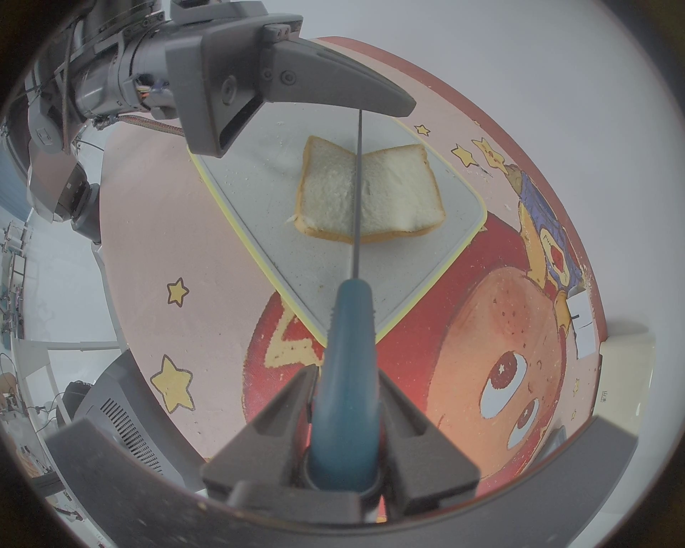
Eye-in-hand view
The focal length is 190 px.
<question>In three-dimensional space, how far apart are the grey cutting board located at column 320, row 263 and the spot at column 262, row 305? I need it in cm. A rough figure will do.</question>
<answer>5 cm.</answer>
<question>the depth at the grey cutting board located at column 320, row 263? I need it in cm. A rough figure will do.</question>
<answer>12 cm.</answer>
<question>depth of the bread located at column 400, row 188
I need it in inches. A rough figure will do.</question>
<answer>5 in.</answer>
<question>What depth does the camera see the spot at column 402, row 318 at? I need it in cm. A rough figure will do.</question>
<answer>12 cm.</answer>
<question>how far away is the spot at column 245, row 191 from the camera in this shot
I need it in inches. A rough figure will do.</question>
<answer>5 in.</answer>
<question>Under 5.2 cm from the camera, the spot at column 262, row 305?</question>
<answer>No.</answer>
